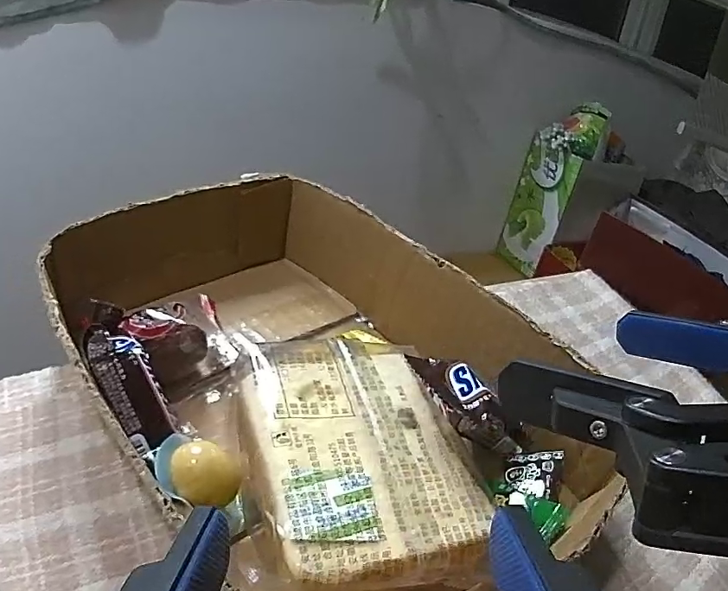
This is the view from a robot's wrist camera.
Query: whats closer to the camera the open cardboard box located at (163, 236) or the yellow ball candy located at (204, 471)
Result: The yellow ball candy.
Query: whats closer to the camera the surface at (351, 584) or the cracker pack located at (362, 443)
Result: The surface at (351, 584).
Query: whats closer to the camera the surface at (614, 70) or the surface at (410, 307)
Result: The surface at (410, 307).
